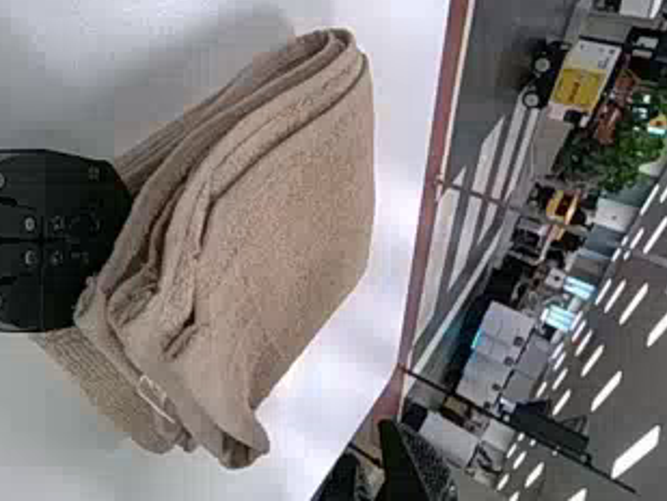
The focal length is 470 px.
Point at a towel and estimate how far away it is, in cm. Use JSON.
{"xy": [229, 273], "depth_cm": 23.1}
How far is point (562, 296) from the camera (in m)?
6.984
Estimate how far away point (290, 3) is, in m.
0.288
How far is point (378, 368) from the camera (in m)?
0.740
